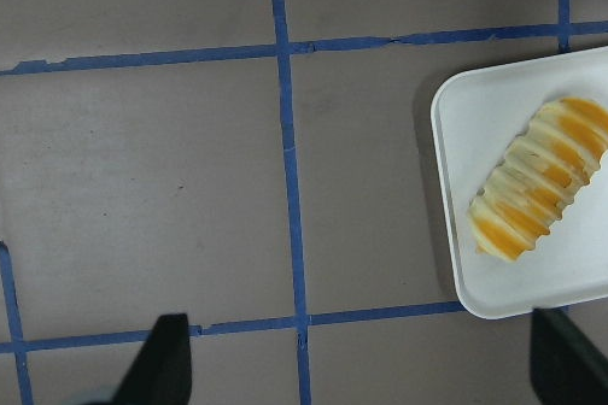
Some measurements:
Q: What size is the bread along its longest edge, in millimetres? Roughly is fine.
A: about 148 mm
